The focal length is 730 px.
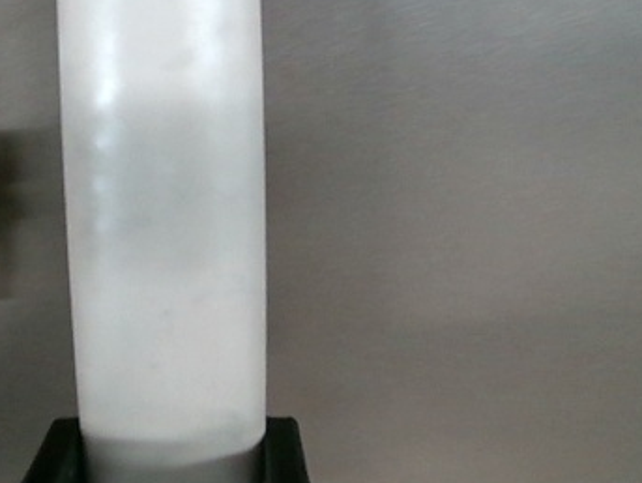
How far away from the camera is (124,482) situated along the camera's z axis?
0.438 ft

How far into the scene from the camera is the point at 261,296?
0.14 metres

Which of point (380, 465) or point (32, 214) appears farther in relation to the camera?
point (380, 465)

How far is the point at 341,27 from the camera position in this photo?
0.628 ft

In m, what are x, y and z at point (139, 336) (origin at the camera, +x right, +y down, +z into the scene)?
(-0.032, 0.017, 0.126)

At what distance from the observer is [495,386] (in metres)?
0.22

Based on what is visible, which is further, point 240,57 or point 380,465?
point 380,465

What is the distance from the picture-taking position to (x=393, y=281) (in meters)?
0.21

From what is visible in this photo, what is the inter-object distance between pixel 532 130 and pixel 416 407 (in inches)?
3.37

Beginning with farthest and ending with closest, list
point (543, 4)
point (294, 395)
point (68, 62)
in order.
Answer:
point (294, 395) > point (543, 4) > point (68, 62)

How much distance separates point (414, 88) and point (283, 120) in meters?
0.04

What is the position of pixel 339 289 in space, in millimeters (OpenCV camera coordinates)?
(5, 13, 209)

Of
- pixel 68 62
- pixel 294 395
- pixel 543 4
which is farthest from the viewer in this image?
pixel 294 395

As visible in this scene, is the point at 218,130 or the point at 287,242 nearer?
the point at 218,130

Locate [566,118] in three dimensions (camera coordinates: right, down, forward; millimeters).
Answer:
(65, -33, 203)

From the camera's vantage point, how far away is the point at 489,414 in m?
0.22

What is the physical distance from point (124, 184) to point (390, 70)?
0.10 meters

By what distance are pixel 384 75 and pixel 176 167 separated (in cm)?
9.2

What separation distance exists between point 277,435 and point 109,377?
0.129 ft

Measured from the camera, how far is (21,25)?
182 millimetres

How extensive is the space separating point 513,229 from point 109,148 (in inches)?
5.02

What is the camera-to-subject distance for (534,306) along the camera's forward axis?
216 millimetres

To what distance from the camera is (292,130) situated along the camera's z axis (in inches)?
7.76
